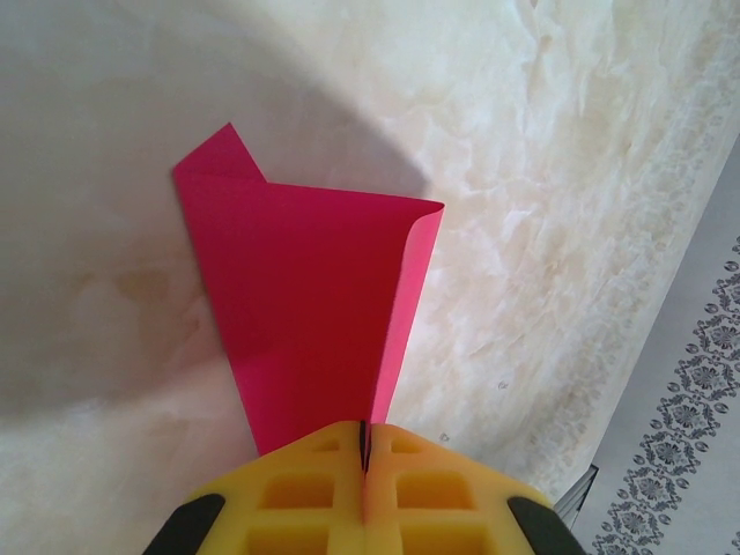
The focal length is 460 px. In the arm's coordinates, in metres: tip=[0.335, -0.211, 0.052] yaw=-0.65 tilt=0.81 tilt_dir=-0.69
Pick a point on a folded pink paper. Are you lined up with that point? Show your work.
Folded pink paper: pixel (306, 312)
Going straight down, the gripper lands at: (281, 384)
Offset right in the picture ~ 0.006 m
Offset up in the picture ~ 0.018 m
Picture right, in the arm's axes = (cos(yaw), sin(yaw)) = (cos(-0.65), sin(-0.65)) = (0.796, -0.605)
Picture up, in the arm's axes = (-sin(yaw), cos(yaw)) = (0.605, 0.796)
Move = offset right * picture right + offset up * picture up = 0.006 * (0.796, -0.605) + 0.018 * (0.605, 0.796) = (0.016, 0.011) m
Goal = tip + move = (0.335, -0.211) + (0.016, 0.011) = (0.351, -0.200) m
Length of the move = sqrt(0.016**2 + 0.011**2) = 0.019 m
Lined up (within 0.02 m)? 0.019 < 0.02, so yes
